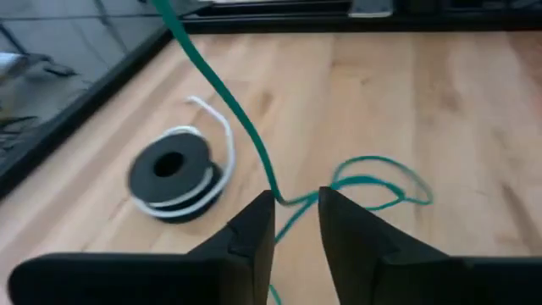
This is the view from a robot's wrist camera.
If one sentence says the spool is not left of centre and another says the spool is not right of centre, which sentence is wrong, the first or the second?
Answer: The first
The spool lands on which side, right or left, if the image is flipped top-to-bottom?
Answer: Left
